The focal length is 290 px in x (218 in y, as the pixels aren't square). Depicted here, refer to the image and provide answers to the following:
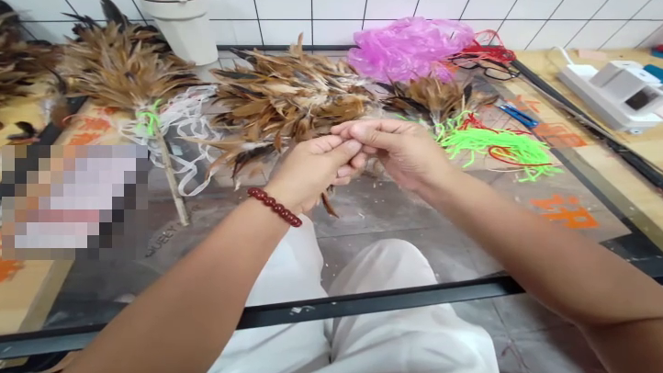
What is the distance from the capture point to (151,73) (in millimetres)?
384

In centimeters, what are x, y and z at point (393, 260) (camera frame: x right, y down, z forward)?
(11.9, 18.1, 58.6)

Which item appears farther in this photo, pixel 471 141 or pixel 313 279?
pixel 313 279

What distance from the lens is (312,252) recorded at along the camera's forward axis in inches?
20.47

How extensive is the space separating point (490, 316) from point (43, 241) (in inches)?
44.68

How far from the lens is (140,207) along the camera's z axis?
0.377m

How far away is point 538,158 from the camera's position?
380 millimetres

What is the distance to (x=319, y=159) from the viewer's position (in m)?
0.262

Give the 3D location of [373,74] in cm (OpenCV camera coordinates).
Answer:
(7.5, -26.7, 48.5)

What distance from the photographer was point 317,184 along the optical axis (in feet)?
0.848

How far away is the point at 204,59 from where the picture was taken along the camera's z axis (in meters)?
0.474

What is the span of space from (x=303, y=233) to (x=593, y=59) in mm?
804

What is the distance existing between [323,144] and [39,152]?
0.346 meters

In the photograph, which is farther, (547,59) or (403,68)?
(547,59)

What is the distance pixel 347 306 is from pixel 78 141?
1.351 ft

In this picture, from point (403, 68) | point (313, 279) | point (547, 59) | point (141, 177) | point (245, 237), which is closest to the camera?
point (245, 237)

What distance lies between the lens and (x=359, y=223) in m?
1.093

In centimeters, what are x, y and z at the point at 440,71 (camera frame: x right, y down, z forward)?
(17.6, -24.7, 43.4)

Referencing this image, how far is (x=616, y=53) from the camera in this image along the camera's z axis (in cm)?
61.5

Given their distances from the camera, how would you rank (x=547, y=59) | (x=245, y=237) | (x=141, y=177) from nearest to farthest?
1. (x=245, y=237)
2. (x=141, y=177)
3. (x=547, y=59)

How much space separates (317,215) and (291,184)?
834 mm

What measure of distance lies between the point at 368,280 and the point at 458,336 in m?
0.156
